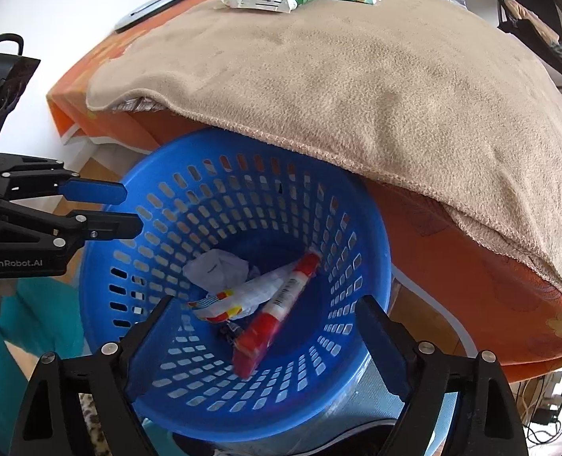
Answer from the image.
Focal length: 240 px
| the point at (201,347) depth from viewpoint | 11.3in |
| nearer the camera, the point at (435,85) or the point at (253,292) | The point at (435,85) |
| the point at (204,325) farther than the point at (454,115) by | 8.6in |
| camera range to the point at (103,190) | 5.9in |
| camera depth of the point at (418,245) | 7.1in |
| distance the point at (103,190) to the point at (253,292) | 8.7in |
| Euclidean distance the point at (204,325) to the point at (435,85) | 15.4in |
